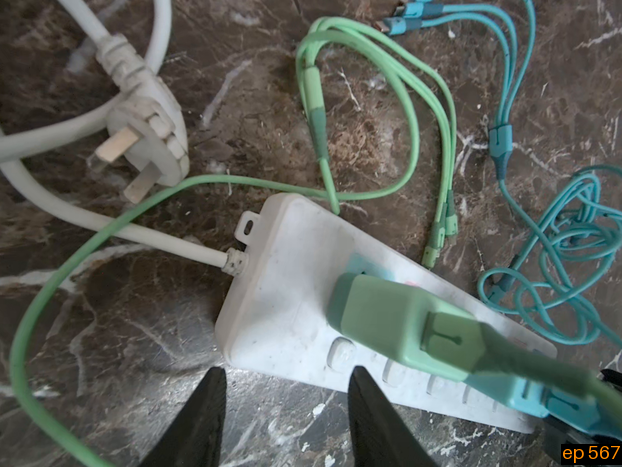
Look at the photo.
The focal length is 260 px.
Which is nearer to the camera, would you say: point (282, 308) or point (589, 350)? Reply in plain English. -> Point (282, 308) is closer to the camera.
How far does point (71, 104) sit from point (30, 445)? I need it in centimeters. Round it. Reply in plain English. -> I'd say 14cm.
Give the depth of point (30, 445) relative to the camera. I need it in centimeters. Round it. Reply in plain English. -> Around 10cm.
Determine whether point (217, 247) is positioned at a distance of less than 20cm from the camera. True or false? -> True.
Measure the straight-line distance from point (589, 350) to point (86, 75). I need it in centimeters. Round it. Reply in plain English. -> It comes to 57cm.
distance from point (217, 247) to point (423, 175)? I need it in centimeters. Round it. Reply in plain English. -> Best guess: 15cm.
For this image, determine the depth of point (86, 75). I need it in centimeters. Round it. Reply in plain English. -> Approximately 10cm.
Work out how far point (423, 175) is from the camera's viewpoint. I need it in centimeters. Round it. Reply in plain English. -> 20cm or so.
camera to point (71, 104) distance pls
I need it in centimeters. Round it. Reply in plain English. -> The depth is 10cm.
